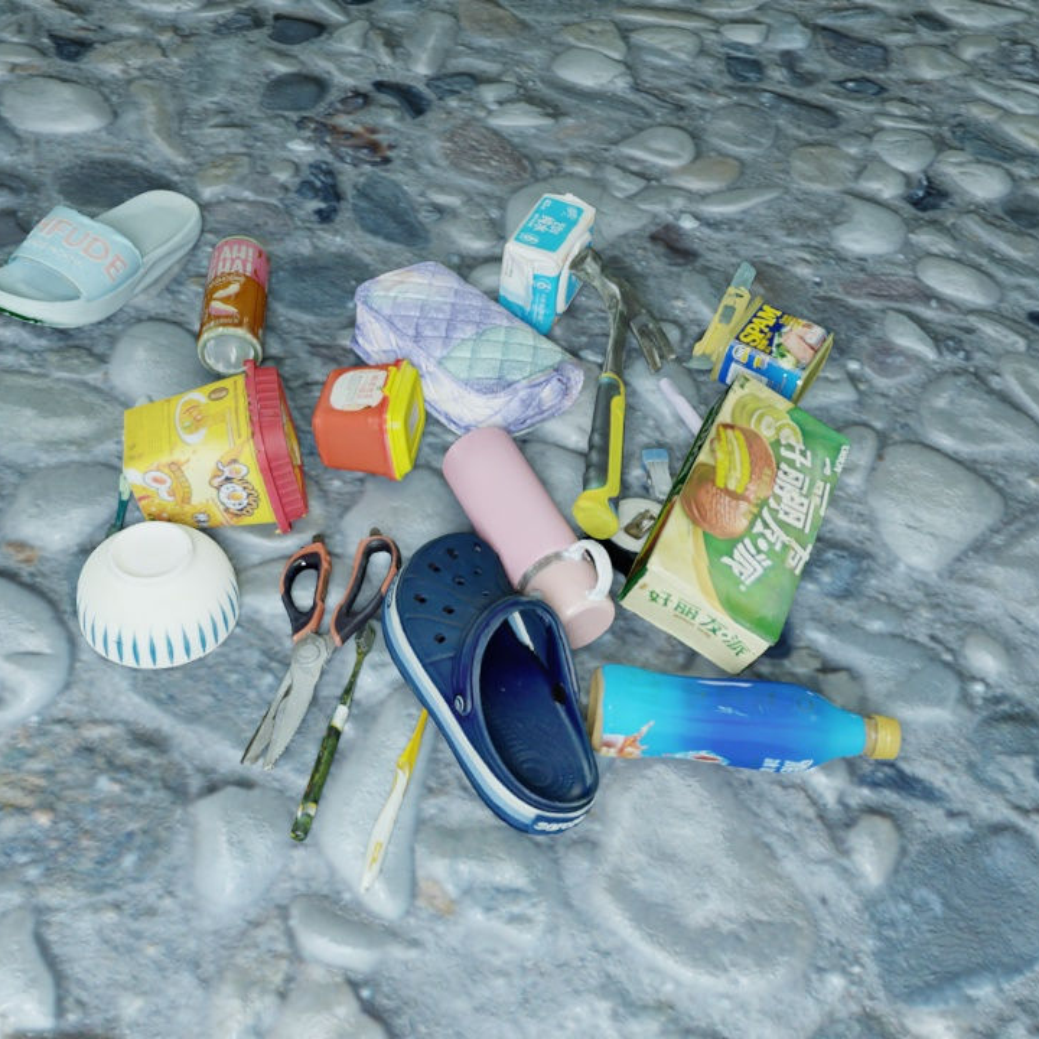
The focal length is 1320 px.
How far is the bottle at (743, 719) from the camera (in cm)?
93.7
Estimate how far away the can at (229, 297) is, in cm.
121.0
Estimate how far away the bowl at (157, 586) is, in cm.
96.7
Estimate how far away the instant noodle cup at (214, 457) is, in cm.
104.0
